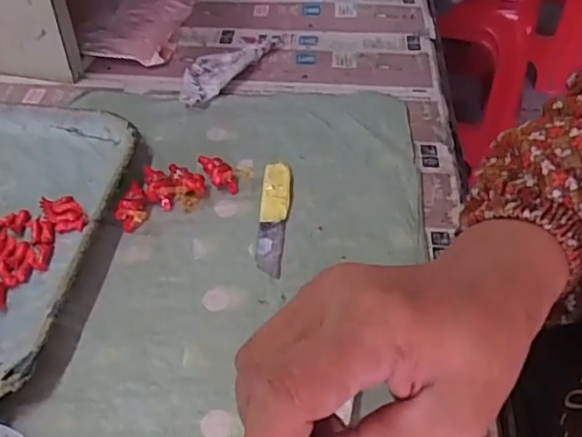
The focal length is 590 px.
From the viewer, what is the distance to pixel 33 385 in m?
0.33

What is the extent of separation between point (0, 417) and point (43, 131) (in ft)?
0.81

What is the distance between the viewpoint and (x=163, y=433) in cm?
31.7

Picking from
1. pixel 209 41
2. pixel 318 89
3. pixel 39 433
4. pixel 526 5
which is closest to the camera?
pixel 39 433

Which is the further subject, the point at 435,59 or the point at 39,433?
the point at 435,59

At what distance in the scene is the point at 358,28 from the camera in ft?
2.01

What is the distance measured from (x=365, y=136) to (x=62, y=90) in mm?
271

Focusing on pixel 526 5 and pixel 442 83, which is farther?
pixel 526 5

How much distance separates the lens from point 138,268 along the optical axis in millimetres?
395

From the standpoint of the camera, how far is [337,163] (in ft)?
1.52

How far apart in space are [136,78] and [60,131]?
3.90 inches

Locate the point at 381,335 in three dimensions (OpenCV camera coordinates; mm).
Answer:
(31, 40, 201)

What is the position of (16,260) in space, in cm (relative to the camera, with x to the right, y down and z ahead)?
(-18.1, 2.7, 38.3)

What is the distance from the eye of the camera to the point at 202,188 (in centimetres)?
43.6

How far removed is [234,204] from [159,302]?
99 mm

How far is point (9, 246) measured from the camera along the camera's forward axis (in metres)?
0.39

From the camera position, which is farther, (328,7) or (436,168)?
(328,7)

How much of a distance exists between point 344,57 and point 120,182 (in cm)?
26.4

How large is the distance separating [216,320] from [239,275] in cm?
3.8

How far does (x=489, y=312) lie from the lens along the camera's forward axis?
0.23 m

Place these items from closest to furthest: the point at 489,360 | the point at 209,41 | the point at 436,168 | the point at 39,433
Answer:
the point at 489,360 < the point at 39,433 < the point at 436,168 < the point at 209,41

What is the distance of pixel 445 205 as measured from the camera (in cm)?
43.8

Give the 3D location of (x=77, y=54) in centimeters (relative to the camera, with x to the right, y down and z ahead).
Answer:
(-19.1, -14.6, 52.0)
